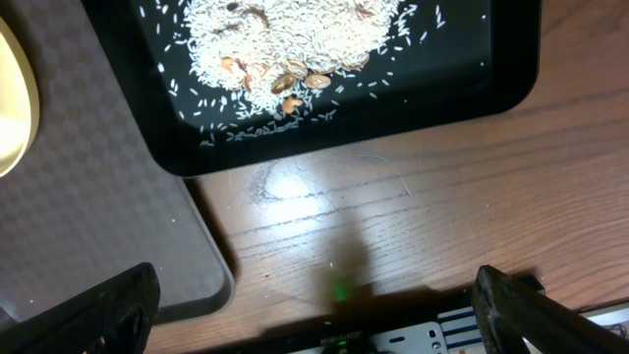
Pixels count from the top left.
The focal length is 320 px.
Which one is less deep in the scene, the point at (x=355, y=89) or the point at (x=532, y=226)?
the point at (x=355, y=89)
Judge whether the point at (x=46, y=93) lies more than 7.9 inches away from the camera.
yep
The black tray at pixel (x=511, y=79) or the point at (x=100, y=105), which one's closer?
the black tray at pixel (x=511, y=79)
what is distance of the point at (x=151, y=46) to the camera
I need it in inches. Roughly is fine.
9 inches
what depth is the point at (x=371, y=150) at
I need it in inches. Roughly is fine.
11 inches
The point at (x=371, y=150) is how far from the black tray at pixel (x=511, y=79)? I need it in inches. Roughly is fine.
4 inches
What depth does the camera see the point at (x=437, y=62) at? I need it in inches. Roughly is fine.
9 inches
